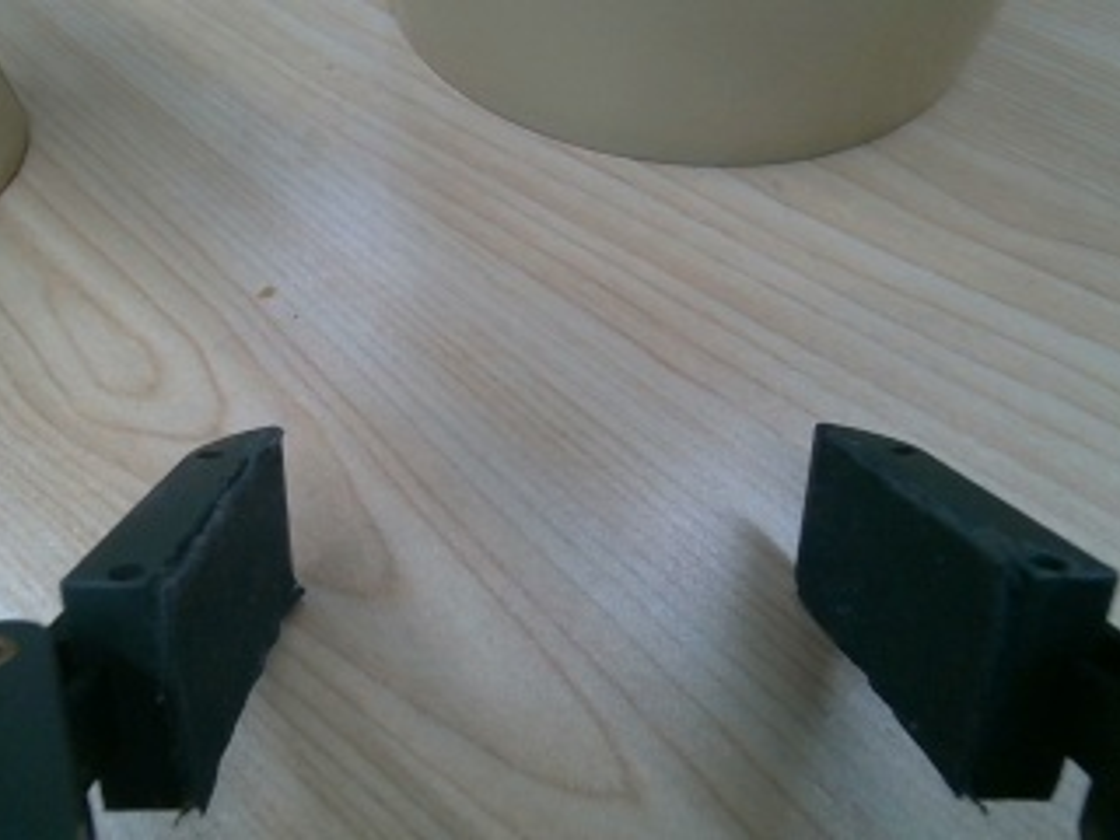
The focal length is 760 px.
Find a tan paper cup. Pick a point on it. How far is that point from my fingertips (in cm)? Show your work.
Where the fingertips would meet: pixel (541, 464), depth ≈ 11.2 cm
Tan paper cup: pixel (733, 82), depth ≈ 13.0 cm
Ahead = object depth - fingertip depth = 13.0 - 11.2 = 1.8 cm
Right of the fingertips ≈ 3.5 cm
Down from the fingertips ≈ -6.5 cm
Distance = sqrt(ahead^2 + right^2 + down^2) = sqrt(1.8^2 + 3.5^2 + (-6.5)^2) = 7.6 cm
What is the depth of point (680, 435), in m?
0.116
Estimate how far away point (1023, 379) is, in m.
0.122
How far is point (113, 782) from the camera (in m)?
0.063
